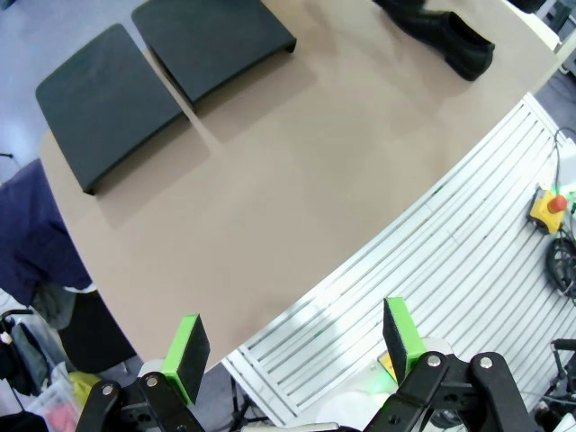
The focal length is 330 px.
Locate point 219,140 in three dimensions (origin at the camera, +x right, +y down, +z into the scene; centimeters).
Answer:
(-12.4, -13.8, 54.3)

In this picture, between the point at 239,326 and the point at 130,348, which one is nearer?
the point at 239,326

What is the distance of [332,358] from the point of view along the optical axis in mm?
598

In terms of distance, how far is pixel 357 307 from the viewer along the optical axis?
0.618m

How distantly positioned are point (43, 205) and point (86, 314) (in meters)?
0.422

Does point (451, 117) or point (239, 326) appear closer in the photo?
point (239, 326)

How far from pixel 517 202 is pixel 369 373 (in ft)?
1.715

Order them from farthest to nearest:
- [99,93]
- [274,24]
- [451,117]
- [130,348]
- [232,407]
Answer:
1. [232,407]
2. [130,348]
3. [451,117]
4. [274,24]
5. [99,93]

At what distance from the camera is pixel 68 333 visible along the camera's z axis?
0.952 meters

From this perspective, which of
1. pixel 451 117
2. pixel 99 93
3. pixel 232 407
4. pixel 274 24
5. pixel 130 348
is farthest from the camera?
pixel 232 407

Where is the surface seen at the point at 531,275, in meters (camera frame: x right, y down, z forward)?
(0.567, 0.129, 0.620)

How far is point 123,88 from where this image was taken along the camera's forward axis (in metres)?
0.470

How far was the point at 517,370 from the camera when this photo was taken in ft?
1.884

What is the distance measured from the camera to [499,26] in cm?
61.1

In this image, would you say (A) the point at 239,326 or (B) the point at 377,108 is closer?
(A) the point at 239,326

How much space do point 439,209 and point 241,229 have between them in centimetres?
42.3

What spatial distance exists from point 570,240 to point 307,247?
0.680 meters

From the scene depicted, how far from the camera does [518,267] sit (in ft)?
2.051

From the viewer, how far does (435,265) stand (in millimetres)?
632

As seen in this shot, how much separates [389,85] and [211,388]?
1.346 meters

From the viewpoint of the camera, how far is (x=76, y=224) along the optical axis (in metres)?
0.516

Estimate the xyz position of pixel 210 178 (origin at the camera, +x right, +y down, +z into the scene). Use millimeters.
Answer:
(-134, -70, 530)

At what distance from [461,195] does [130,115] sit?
0.676 metres
